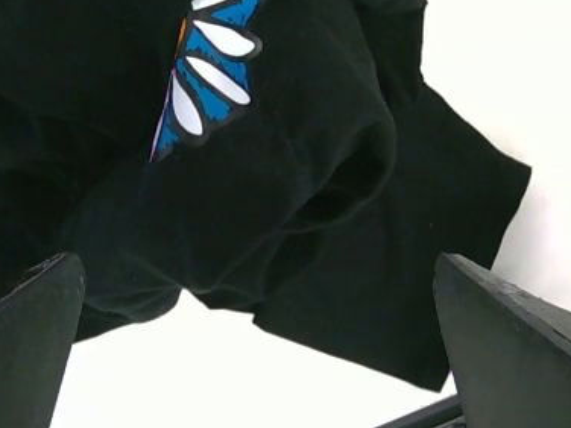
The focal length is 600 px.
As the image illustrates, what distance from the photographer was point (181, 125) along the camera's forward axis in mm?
175

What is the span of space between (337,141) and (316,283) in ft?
0.613

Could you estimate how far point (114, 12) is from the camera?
185 millimetres

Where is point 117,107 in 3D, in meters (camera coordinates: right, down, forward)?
(-0.058, -0.037, 0.204)

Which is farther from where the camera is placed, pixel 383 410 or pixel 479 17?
pixel 383 410

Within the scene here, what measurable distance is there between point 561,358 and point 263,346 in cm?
32.3

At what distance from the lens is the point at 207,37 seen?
0.175m

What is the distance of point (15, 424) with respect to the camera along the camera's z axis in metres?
0.108

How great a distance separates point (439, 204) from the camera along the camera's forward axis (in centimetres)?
41.7

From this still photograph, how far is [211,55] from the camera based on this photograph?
175 millimetres

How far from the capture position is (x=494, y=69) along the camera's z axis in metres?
0.410

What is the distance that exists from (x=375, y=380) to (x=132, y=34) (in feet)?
1.081

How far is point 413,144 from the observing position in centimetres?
39.6

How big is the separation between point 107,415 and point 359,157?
238mm

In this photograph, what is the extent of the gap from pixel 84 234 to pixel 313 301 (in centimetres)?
19.9

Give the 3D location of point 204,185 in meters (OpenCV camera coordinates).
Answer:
(-0.026, -0.009, 0.187)

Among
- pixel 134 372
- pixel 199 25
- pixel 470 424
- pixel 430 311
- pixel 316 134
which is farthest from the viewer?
pixel 430 311

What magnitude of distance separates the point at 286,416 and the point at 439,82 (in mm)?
251

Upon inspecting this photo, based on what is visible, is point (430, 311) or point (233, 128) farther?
point (430, 311)

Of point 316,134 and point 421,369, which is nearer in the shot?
point 316,134

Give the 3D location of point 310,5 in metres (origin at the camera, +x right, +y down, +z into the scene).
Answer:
(0.009, -0.074, 0.210)

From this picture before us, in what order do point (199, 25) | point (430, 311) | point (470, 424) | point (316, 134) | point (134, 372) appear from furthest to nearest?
point (430, 311), point (134, 372), point (316, 134), point (199, 25), point (470, 424)

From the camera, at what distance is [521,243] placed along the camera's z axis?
0.455m
